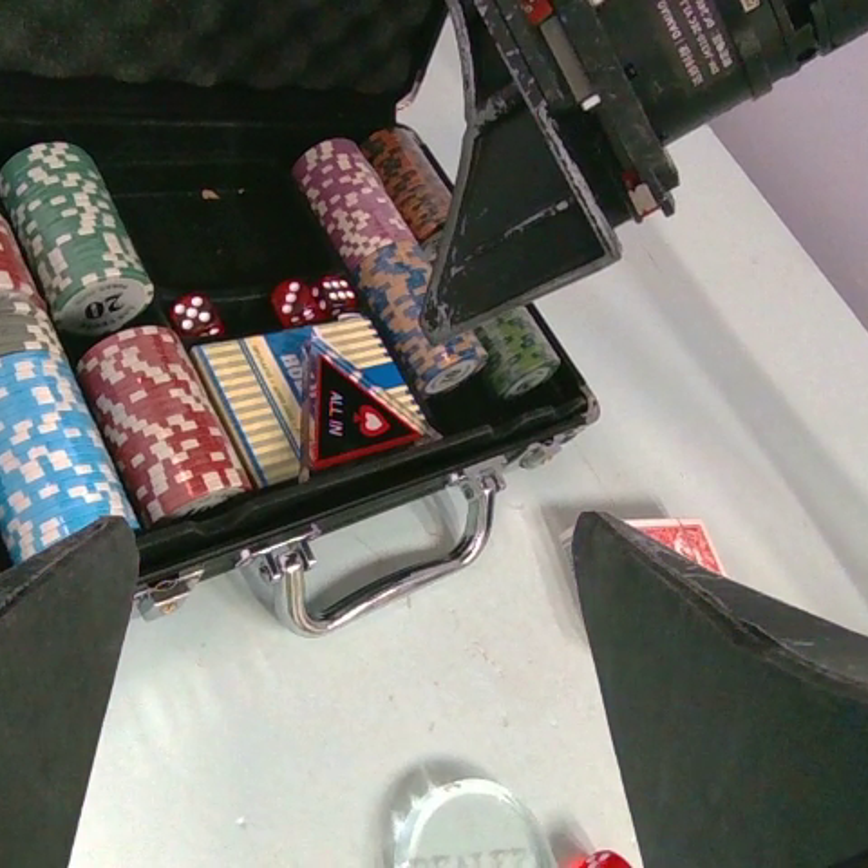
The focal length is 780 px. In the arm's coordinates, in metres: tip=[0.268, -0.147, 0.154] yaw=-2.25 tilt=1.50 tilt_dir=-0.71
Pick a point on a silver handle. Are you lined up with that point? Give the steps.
Silver handle: pixel (402, 579)
Where the gripper would land if lowered straight down: (162, 718)
Gap right in the image ≈ 0.091 m
Gap up in the image ≈ 0.067 m
Image right, in the arm's axes = (cos(yaw), sin(yaw)) = (cos(-2.25), sin(-2.25)) = (-0.628, -0.778)
Image up, in the arm's axes = (-sin(yaw), cos(yaw)) = (0.778, -0.628)
Move = gap right × image right + gap up × image up = 0.091 × (-0.628, -0.778) + 0.067 × (0.778, -0.628) = (-0.005, -0.113) m
Goal = tip + move = (0.268, -0.147) + (-0.005, -0.113) = (0.263, -0.260) m
Length of the move = √((-0.005)² + (-0.113)²) = 0.113 m
Lined up (within 0.02 m)? 0.113 ≥ 0.02, so no
